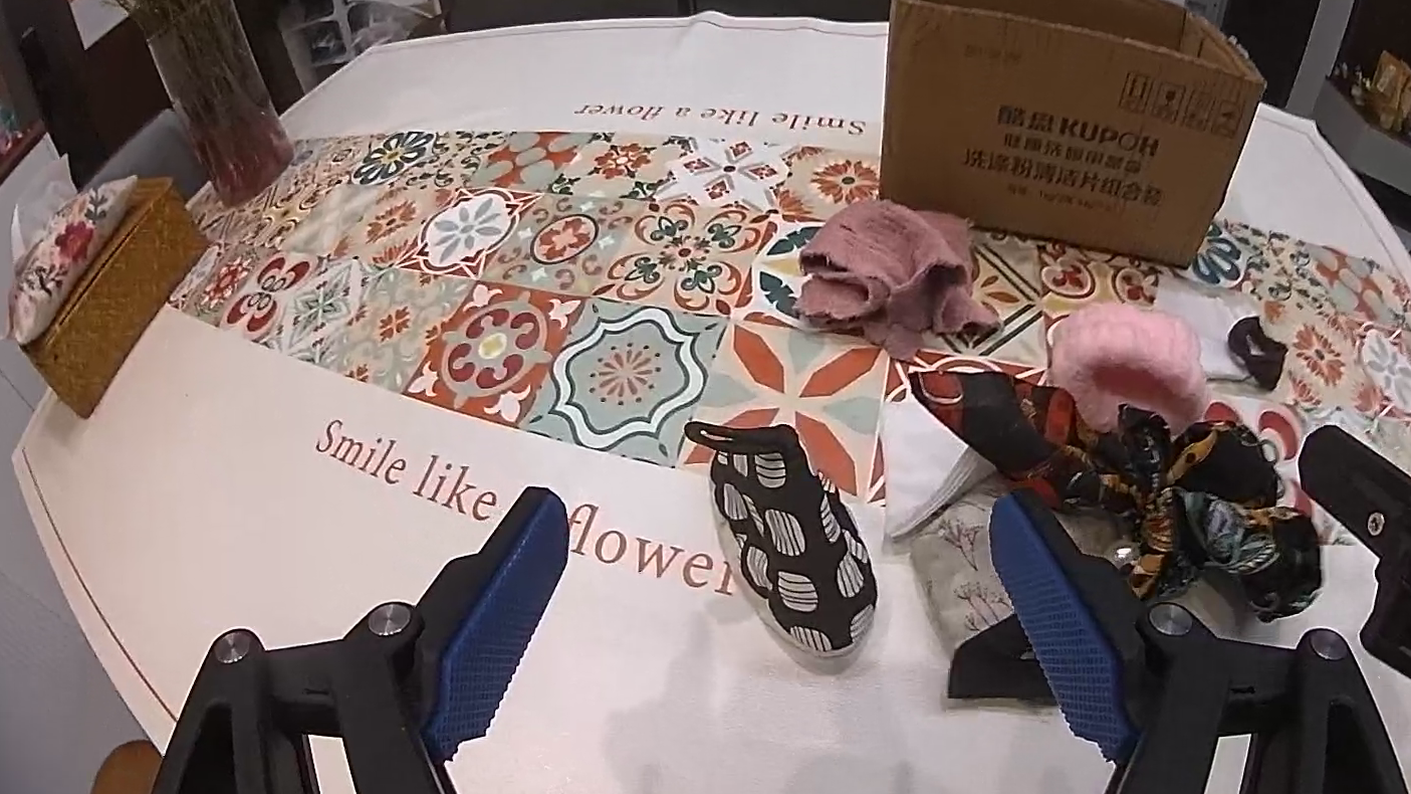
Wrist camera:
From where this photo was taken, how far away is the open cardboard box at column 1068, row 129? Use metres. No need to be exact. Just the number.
0.32
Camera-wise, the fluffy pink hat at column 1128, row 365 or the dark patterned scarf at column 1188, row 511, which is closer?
dark patterned scarf
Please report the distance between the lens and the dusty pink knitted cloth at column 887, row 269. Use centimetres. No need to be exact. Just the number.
33
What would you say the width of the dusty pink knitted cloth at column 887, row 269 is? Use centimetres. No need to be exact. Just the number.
10
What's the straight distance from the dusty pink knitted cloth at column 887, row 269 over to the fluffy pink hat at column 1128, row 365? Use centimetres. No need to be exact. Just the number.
14
